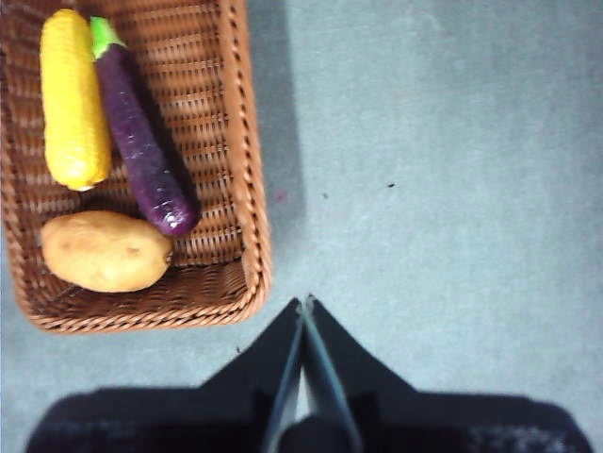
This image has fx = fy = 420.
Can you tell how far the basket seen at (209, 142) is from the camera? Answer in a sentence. The camera is 0.34 metres from the basket seen at (209, 142).
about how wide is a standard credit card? a standard credit card is about 8.6 cm wide.
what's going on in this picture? a dark gripper points at a grey surface, with a brown woven basket at the upper left holding a yellow corn cob, a purple eggplant and a potato.
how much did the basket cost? i can't tell the basket's price from a photo.
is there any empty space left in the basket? yes, there is
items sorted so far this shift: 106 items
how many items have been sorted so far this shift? 106 items
